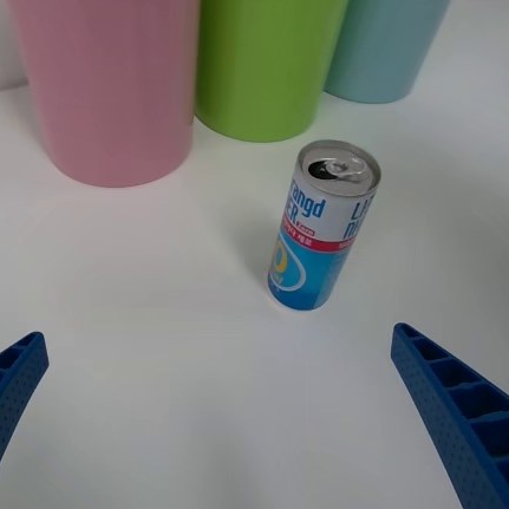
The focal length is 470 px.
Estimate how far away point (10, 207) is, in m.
0.416
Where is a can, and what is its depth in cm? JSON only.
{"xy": [331, 193], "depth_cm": 27.4}
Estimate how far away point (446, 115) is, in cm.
56.4
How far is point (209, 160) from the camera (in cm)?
48.0
